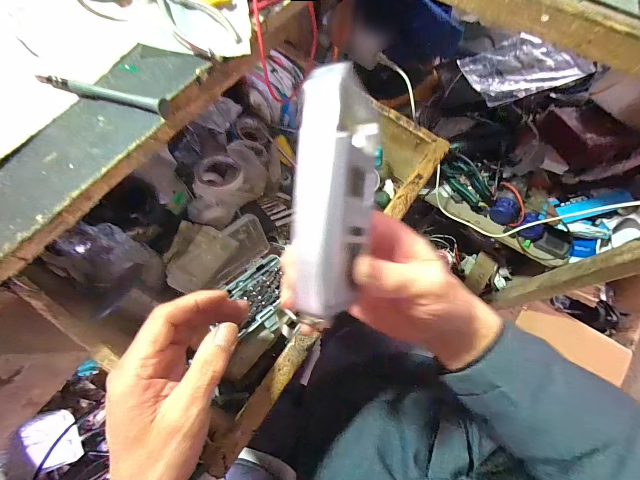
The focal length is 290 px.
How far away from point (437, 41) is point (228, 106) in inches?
20.46

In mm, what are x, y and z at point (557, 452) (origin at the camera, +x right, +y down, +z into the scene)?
(181, 162, 218)

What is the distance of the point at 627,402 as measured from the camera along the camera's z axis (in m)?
0.22

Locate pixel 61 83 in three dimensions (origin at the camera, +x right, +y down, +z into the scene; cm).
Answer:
(-20.3, -12.3, 22.5)

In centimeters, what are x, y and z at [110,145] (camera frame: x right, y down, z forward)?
(-16.0, -7.3, 21.9)

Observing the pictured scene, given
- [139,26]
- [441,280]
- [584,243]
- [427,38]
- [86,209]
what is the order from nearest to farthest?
[441,280] → [86,209] → [139,26] → [584,243] → [427,38]

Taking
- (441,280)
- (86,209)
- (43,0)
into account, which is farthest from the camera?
(43,0)

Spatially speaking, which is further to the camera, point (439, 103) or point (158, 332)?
point (439, 103)

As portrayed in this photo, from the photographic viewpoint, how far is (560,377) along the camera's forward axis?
8.70 inches

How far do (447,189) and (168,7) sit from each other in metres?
0.59

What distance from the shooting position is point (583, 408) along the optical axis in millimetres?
217

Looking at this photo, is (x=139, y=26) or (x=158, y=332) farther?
(x=139, y=26)

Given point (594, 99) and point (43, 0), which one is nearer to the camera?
point (43, 0)

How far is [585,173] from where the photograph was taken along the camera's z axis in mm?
556

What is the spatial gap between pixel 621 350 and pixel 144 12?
1.04 metres

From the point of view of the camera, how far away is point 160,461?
0.17 metres

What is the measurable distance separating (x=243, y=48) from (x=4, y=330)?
31.4 centimetres

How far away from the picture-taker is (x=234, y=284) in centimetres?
33.0

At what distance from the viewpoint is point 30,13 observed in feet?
0.87

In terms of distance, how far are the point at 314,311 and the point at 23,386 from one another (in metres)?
0.35

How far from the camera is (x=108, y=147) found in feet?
0.71

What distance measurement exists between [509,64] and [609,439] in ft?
2.19

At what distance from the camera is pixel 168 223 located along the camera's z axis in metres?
0.36
